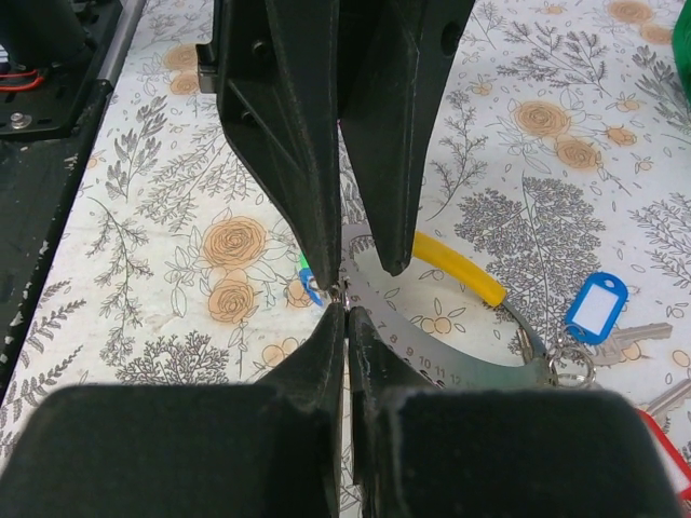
Q1. For the next grasp on the blue-tagged key at x=600, y=299, shift left or shift right?
A1. right

Q2. From the tips of the fingers, how far forward along the approach axis is the blue-tagged key at x=600, y=299 in cm?
A2. about 4.9 cm

